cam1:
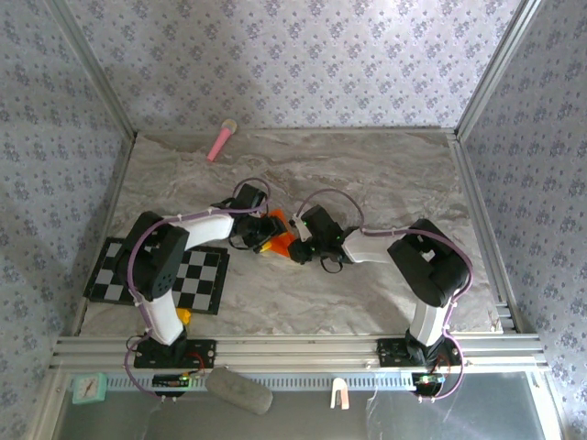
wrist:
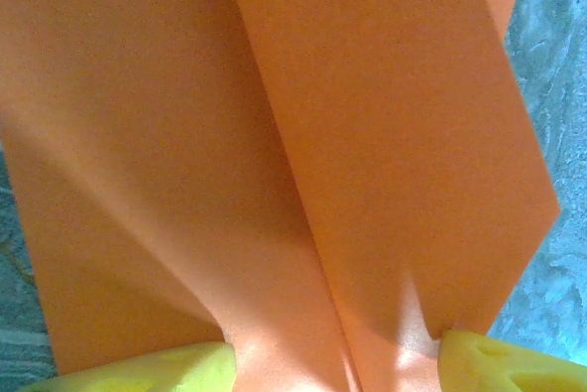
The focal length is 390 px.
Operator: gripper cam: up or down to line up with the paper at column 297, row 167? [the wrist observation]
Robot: Needs to go up.
